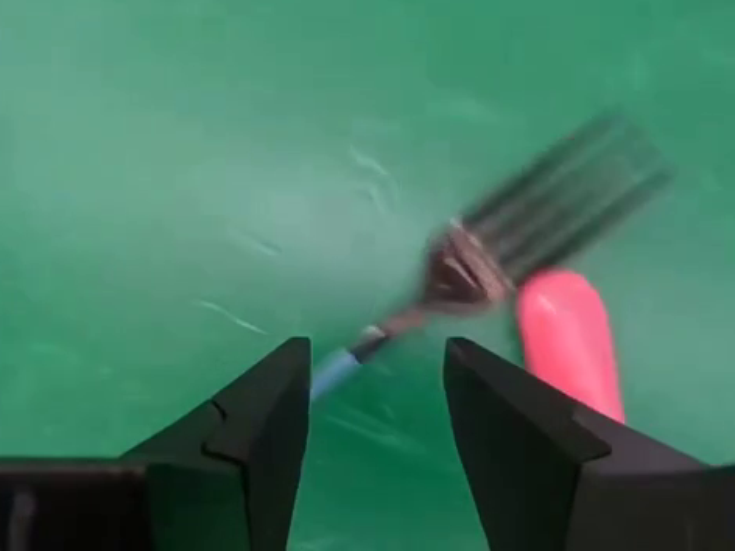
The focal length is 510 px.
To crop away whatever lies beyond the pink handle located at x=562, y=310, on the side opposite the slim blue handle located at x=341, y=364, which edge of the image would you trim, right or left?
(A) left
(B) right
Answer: B
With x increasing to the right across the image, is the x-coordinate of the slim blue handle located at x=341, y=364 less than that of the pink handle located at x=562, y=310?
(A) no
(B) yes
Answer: B
